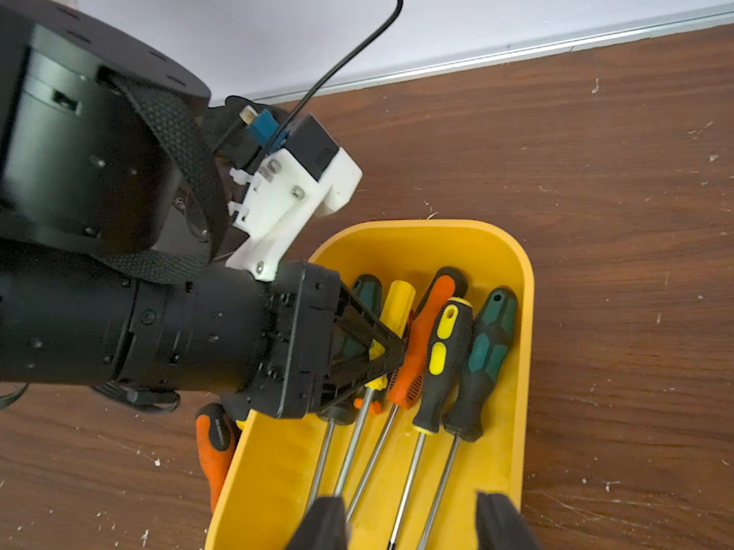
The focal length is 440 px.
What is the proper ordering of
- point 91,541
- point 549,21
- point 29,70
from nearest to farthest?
point 29,70, point 91,541, point 549,21

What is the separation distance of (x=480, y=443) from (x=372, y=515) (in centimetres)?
8.3

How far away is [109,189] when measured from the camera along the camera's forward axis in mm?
145

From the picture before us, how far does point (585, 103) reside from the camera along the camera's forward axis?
411 millimetres

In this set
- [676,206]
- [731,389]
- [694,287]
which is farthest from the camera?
[676,206]

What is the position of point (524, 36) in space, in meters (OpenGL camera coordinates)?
(0.172, 0.242, -0.466)

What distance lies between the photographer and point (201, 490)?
34.9cm

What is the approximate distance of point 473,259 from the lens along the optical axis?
0.31 m

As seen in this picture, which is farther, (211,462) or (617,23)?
(617,23)

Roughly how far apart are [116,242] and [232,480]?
0.556 ft

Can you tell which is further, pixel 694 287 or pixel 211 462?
pixel 211 462

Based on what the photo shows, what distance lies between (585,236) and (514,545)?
31.0 cm

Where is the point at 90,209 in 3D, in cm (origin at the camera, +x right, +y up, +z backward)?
(-8.7, 2.0, -14.4)

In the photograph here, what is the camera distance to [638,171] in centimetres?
35.1

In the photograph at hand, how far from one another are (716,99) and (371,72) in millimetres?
358

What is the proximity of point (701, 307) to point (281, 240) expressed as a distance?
0.27 meters

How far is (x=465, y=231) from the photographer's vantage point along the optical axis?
0.30 metres

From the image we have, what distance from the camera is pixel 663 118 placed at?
369mm

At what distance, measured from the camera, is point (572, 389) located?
283 millimetres

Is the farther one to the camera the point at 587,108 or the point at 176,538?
the point at 587,108

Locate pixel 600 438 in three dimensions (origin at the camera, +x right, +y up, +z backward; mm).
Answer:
(144, -93, -263)

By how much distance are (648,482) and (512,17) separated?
422 mm

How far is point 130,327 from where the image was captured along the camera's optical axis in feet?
0.57
